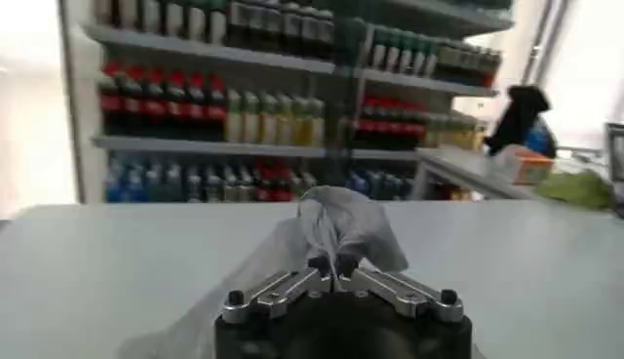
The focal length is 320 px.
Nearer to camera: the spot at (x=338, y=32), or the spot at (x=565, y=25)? The spot at (x=338, y=32)
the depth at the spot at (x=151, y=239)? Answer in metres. About 0.45 meters
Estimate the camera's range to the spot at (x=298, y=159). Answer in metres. About 1.59 meters
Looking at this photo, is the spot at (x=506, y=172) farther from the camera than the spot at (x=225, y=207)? Yep
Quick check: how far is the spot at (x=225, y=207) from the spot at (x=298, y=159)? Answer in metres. About 1.03 meters
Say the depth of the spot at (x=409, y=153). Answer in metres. About 1.57 meters
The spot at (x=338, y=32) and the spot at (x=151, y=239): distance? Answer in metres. About 1.17 meters
